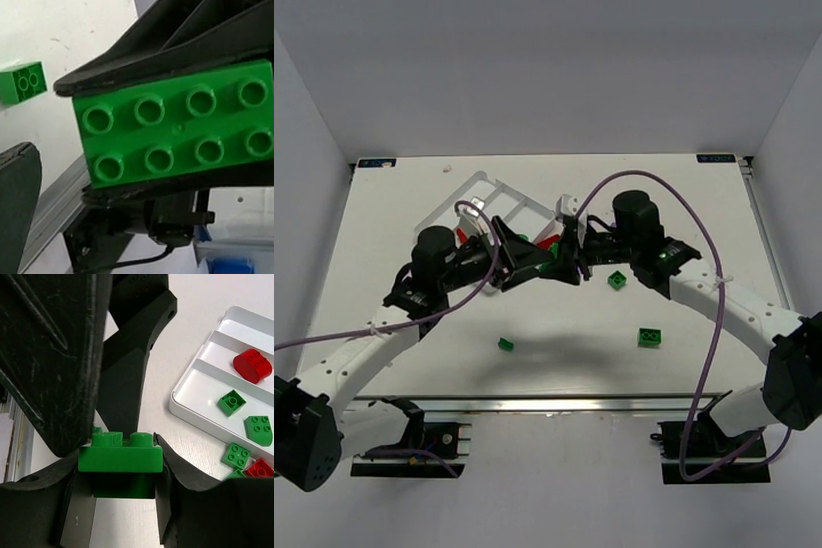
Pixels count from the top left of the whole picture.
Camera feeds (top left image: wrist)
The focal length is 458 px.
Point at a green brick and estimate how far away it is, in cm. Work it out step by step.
Position in the image: (180, 124)
Edges: (171, 78), (191, 172)
Apparent size = √((191 - 171)² + (172 - 78)²) = 96 px
True size ≈ 3.1 cm
Depth = focal length · true size / apparent size = 458 · 3.1 / 96 = 14.8 cm
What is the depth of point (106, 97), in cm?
14.1
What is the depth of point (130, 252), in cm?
66.4
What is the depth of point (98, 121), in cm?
14.1
